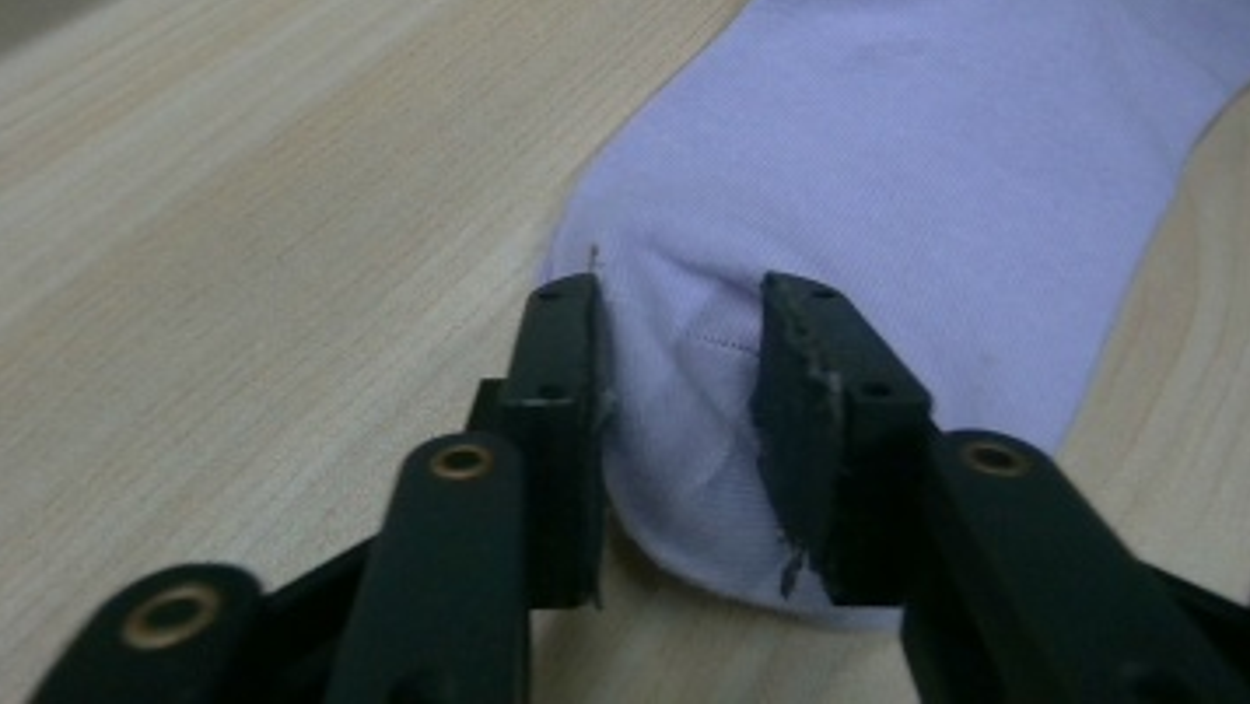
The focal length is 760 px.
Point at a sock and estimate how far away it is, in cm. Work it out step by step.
Location: (915, 141)
Endpoints: (689, 69), (1114, 313)
Size in the image = sqrt((1114 - 689)^2 + (313 - 69)^2) = 490 px
True size: about 8.3 cm
Depth = focal length * true size / size in the image = 760 * 8.3 / 490 = 12.9 cm
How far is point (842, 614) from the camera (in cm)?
9.1
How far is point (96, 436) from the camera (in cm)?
10.5
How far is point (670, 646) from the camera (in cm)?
10.0
